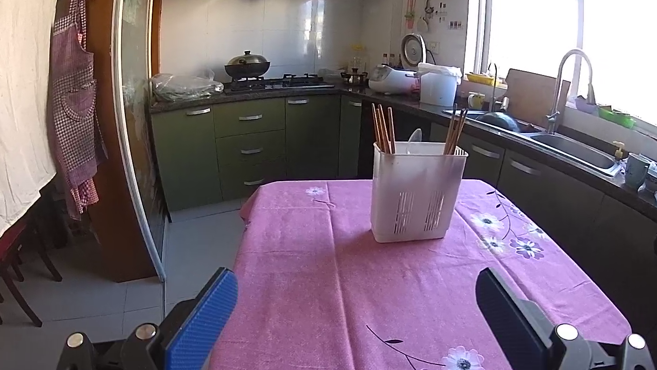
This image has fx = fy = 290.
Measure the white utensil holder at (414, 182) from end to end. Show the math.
Actual size ≈ 16.4 cm
Opposite edges: (416, 239), (421, 142)
Size in pixels = √((421 - 416)² + (239 - 142)²) = 97 px
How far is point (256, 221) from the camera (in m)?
0.515
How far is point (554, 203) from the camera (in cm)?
78.5
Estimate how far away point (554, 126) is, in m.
1.096
